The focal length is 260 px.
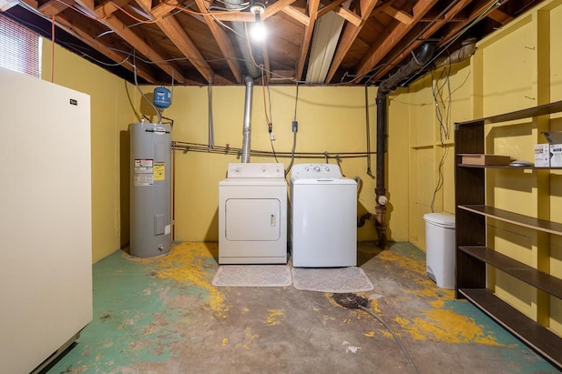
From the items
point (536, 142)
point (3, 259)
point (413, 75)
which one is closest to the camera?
point (3, 259)

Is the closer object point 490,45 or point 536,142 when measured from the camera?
point 536,142

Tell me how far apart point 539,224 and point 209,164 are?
3264mm

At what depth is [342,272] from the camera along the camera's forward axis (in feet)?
8.42

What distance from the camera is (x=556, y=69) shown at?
164 centimetres

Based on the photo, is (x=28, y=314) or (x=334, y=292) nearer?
(x=28, y=314)

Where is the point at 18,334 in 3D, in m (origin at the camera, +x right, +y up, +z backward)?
(-1.18, -0.67, -1.16)

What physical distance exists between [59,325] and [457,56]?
3.51m

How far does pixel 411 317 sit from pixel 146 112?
3799 millimetres

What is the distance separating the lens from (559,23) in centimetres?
162

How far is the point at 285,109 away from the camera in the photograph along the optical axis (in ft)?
11.5

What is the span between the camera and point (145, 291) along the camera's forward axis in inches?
86.3

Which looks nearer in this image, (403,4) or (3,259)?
(3,259)

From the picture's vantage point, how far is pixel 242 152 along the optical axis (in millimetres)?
3383

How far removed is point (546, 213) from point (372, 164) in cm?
199

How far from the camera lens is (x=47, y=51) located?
87.6 inches

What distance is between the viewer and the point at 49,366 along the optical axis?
4.56 feet

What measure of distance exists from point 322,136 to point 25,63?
3.01m

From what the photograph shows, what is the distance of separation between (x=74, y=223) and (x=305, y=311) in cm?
160

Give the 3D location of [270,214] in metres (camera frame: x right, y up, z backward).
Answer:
(-0.11, -0.30, -2.75)

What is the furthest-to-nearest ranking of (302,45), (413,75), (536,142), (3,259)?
(413,75), (302,45), (536,142), (3,259)

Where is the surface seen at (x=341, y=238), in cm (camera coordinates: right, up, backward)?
(63, -54, -264)

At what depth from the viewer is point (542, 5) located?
1664 mm
